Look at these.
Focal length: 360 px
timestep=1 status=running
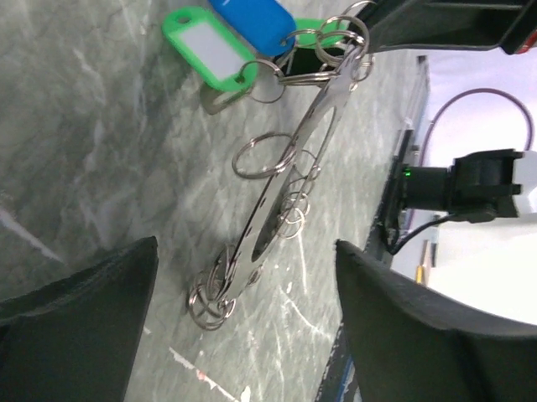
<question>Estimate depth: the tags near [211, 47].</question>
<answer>That's 157 mm.</answer>
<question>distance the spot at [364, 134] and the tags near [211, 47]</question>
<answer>I get 269 mm.</answer>
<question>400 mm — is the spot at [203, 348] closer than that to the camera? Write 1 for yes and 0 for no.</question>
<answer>1</answer>
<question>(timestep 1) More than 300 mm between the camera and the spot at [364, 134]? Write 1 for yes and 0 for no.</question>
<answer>1</answer>
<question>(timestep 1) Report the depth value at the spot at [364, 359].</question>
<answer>That's 105 mm.</answer>
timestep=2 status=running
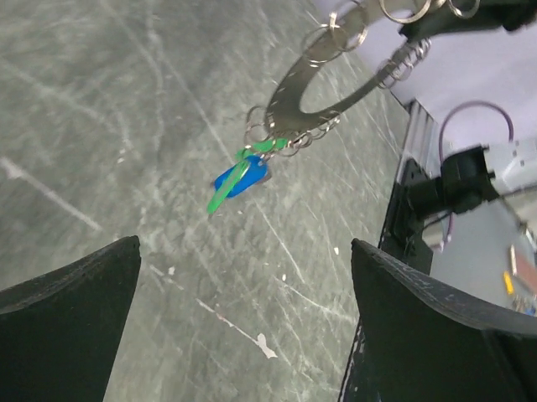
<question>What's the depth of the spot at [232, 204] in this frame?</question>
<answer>Close to 425 mm.</answer>
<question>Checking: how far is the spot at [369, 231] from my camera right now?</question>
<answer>About 569 mm from the camera.</answer>
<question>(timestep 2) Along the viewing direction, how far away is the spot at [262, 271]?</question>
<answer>Close to 421 mm.</answer>
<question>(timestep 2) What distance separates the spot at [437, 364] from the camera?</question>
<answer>The camera is 78 mm from the spot at [437, 364].</answer>
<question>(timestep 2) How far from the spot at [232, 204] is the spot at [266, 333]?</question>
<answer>Around 150 mm.</answer>
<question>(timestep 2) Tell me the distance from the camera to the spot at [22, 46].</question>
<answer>337 mm or so.</answer>
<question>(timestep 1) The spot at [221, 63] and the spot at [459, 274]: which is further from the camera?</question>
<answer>That would be the spot at [459, 274].</answer>
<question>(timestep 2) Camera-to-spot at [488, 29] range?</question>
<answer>Looks like 250 mm.</answer>
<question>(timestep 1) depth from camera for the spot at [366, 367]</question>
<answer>The depth is 104 mm.</answer>
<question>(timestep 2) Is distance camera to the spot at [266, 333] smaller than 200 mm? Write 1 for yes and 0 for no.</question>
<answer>0</answer>
